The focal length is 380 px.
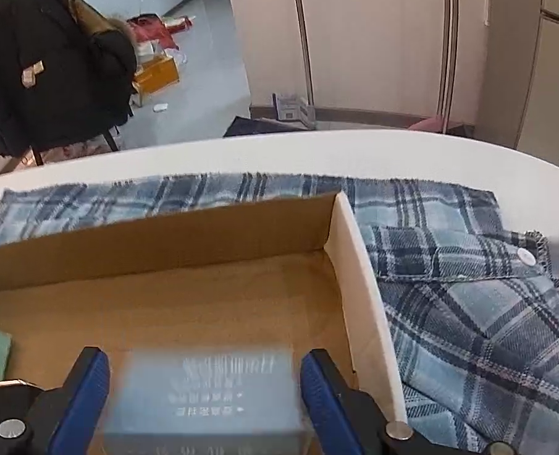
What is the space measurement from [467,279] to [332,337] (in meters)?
0.07

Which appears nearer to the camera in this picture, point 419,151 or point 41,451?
point 41,451

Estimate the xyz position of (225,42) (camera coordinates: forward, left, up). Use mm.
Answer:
(2369, 313, 1271)

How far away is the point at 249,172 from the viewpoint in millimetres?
252

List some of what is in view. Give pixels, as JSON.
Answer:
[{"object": "pale blue printed carton", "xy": [205, 416]}]

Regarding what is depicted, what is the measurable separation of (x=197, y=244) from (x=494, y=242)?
0.517 ft

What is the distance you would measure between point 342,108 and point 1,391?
148.7cm

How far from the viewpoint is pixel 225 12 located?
2874 millimetres

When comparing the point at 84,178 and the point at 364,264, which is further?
the point at 84,178

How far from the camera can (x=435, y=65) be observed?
1216 millimetres

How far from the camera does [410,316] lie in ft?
0.56

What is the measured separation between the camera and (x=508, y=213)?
0.21 metres

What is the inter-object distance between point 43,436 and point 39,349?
13.1cm

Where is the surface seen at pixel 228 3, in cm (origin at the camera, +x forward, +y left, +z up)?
(308.3, 37.1, 209.3)

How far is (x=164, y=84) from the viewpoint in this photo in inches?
76.48

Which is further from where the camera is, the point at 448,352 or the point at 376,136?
the point at 376,136

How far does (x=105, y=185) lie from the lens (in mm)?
259

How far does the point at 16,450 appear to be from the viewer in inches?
2.12
